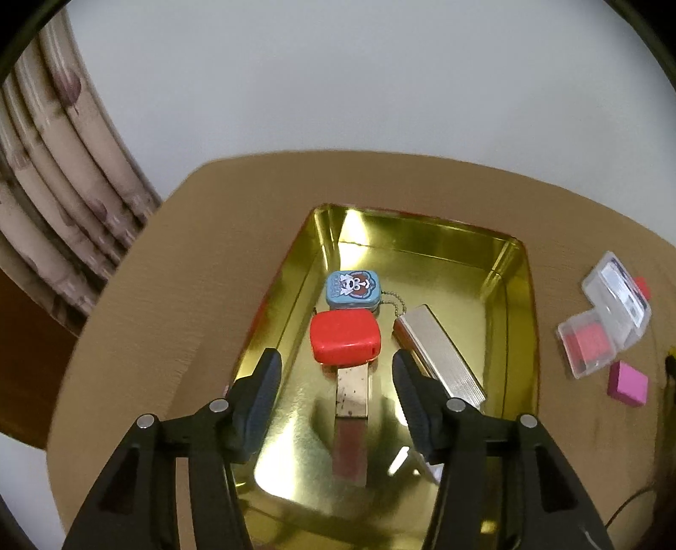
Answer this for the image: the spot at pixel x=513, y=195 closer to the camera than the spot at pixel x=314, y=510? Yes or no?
No.
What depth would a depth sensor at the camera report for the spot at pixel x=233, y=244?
27.3cm.
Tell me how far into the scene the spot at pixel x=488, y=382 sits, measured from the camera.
15.3cm.
